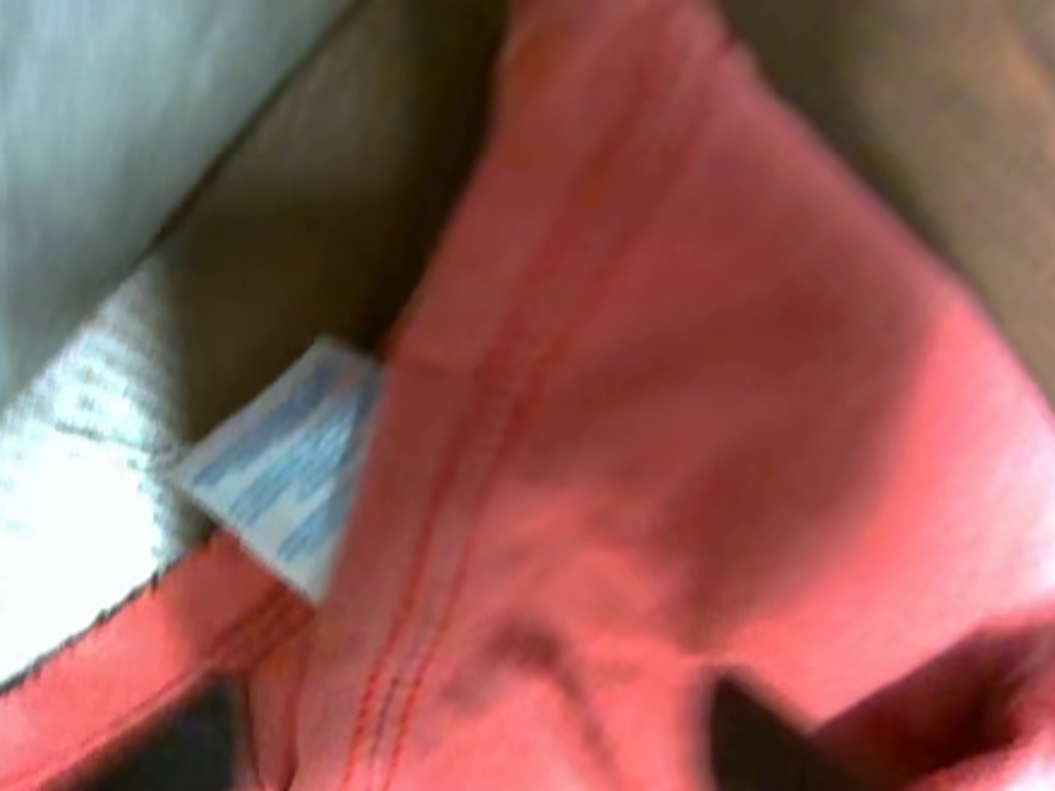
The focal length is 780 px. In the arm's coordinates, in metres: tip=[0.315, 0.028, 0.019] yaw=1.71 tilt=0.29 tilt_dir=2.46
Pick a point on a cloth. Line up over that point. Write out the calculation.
Cloth: pixel (725, 468)
Where the gripper would land: (441, 634)
Error right in the image ≈ 0.041 m
Error up in the image ≈ 0.025 m
Image right, in the arm's axes = (cos(yaw), sin(yaw)) = (cos(1.71), sin(1.71)) = (-0.139, 0.990)
Image up, in the arm's axes = (-sin(yaw), cos(yaw)) = (-0.990, -0.139)
Move = error right × image right + error up × image up = 0.041 × (-0.139, 0.990) + 0.025 × (-0.990, -0.139) = (-0.030, 0.037) m
Goal = tip + move = (0.315, 0.028) + (-0.030, 0.037) = (0.285, 0.065) m
Distance to move = √((-0.030)² + 0.037²) = 0.048 m
Lined up to begin with (within 0.02 m)? 0.048 ≥ 0.02, so no
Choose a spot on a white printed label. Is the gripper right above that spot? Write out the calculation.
White printed label: pixel (267, 475)
Where the gripper would land: (441, 634)
Error right in the image ≈ -0.023 m
Error up in the image ≈ 0.022 m
Image right, in the arm's axes = (cos(yaw), sin(yaw)) = (cos(1.71), sin(1.71)) = (-0.139, 0.990)
Image up, in the arm's axes = (-sin(yaw), cos(yaw)) = (-0.990, -0.139)
Move = error right × image right + error up × image up = -0.023 × (-0.139, 0.990) + 0.022 × (-0.990, -0.139) = (-0.019, -0.026) m
Goal = tip + move = (0.315, 0.028) + (-0.019, -0.026) = (0.296, 0.002) m
Distance to move = √((-0.019)² + (-0.026)²) = 0.032 m
Lined up (within 0.02 m)? 0.032 ≥ 0.02, so no
